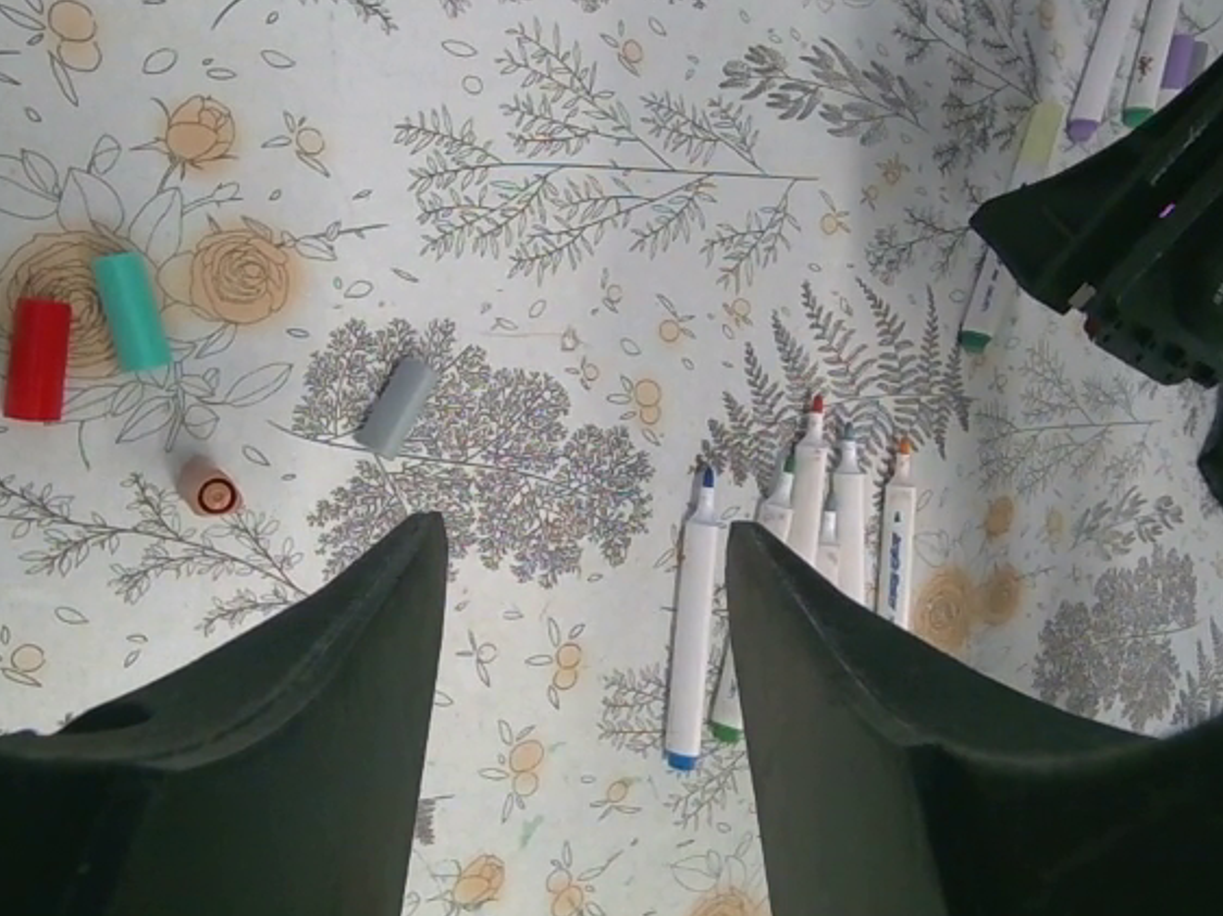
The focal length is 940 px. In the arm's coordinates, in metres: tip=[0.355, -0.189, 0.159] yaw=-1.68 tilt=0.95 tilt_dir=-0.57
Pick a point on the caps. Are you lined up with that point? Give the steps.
Caps: pixel (38, 357)
Going straight down, the gripper lands at: (327, 455)
Error right in the image ≈ -0.073 m
Error up in the image ≈ 0.028 m
Image right, in the arm's axes = (cos(yaw), sin(yaw)) = (cos(-1.68), sin(-1.68)) = (-0.109, -0.994)
Image up, in the arm's axes = (-sin(yaw), cos(yaw)) = (0.994, -0.109)
Move = error right * image right + error up * image up = -0.073 * (-0.109, -0.994) + 0.028 * (0.994, -0.109) = (0.036, 0.070) m
New position = tip + move = (0.355, -0.189) + (0.036, 0.070) = (0.391, -0.119) m
Length of the move = sqrt(0.036^2 + 0.070^2) = 0.079 m
Lined up (within 0.02 m)? 0.079 >= 0.02, so no
